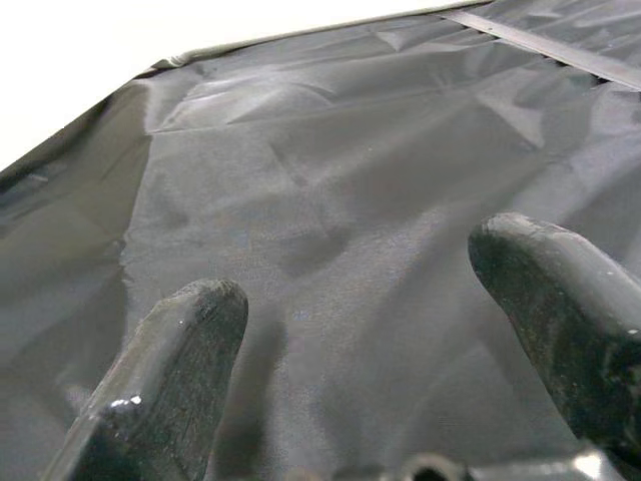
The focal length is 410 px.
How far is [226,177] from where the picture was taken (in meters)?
0.23

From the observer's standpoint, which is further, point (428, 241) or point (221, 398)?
point (428, 241)

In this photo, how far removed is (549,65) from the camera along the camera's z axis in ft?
0.92

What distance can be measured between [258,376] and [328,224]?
7.9 cm

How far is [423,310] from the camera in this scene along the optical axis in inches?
5.85

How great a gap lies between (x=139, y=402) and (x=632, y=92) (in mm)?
284

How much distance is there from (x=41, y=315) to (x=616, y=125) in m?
0.28

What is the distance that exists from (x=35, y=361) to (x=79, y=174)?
0.553 ft

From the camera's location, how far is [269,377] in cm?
13.5

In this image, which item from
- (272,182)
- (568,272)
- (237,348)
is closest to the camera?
(568,272)

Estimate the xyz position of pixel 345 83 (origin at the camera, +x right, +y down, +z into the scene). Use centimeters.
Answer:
(1.9, -11.7, 31.0)

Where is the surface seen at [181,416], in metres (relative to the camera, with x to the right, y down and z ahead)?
(-0.023, 0.030, 0.067)

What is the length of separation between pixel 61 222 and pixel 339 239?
0.520 feet

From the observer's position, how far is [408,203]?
0.635 ft

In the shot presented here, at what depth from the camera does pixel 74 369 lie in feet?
0.47

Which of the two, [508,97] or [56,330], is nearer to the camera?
[56,330]

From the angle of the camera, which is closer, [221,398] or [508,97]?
[221,398]

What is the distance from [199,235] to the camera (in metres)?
0.20

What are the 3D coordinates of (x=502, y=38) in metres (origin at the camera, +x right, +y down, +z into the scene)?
(0.151, -0.163, 0.334)

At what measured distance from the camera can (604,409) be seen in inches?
2.44

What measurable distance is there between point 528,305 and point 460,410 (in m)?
0.06

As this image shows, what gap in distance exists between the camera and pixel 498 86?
0.27 meters

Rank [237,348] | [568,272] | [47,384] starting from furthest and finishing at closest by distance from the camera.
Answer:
[47,384] → [237,348] → [568,272]
